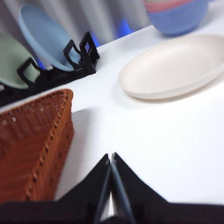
Q1. My fingers vs the white oval dish at (x=179, y=64): how far apart, left to right?
A1. right 0.128 metres

Q2. My fingers vs the basket at (x=10, y=157): how far apart, left to right?
A2. left 0.179 metres

Q3. fingertips to the white oval dish at (x=179, y=64), forward component along the gripper's pointing direction only?
A3. 0.321 metres

Q4. Moving forward 0.3 metres along where it's aimed, does the hand stay short of the basket at (x=10, y=157)? Return a boolean.
A4. false

Q5. Before grasping, in my camera's picture, do I need to go up or down to point straight at the white oval dish at (x=179, y=64)?
A5. up

